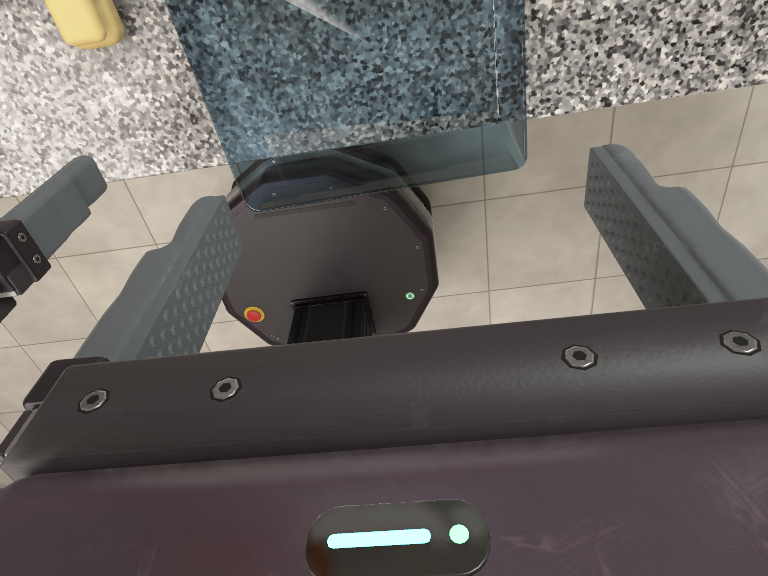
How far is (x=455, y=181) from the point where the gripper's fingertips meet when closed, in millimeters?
1169

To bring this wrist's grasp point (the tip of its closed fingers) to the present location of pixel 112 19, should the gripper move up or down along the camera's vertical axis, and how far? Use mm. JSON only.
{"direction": "up", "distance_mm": 176}

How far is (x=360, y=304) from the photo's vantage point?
1.157 m

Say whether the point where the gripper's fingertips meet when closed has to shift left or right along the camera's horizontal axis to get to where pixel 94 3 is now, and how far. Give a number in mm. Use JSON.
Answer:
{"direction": "left", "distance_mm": 220}

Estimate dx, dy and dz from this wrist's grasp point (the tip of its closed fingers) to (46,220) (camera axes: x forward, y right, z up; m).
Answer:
(0.069, -0.158, 0.003)

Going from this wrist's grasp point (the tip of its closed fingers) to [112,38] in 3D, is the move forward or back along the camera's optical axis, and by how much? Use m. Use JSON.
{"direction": "forward", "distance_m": 0.233}

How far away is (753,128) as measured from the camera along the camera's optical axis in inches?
47.36

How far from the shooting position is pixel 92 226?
1.382 metres

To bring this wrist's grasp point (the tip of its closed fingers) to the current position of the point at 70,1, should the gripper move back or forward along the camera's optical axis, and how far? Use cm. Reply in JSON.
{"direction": "forward", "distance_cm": 20.4}

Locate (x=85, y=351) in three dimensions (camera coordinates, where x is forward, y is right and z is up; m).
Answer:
(0.107, -0.062, -0.013)

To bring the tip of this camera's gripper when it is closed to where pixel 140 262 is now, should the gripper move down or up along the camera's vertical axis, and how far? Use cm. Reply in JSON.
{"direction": "down", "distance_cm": 2.1}

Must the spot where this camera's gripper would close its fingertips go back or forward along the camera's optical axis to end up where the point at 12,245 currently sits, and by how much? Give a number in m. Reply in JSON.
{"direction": "forward", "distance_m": 0.049}

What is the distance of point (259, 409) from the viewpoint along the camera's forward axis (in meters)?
0.071

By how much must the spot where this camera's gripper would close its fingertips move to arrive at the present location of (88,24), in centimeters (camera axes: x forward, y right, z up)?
(21.4, -22.2, 16.5)

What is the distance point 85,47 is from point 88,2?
40 mm

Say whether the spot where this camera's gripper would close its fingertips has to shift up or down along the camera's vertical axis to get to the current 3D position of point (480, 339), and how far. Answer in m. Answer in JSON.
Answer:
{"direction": "down", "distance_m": 0.035}

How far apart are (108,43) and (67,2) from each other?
3.6 centimetres

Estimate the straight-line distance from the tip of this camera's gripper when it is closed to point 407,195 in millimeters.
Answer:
976

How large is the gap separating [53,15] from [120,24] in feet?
0.146

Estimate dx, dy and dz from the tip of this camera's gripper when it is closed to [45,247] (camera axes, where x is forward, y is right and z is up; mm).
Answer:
(67, -157, -10)
